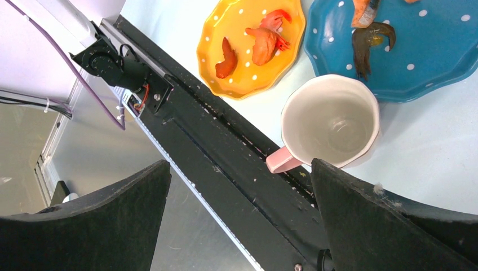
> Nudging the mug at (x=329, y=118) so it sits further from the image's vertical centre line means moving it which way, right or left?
right
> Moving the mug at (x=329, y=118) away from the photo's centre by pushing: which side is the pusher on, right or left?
left
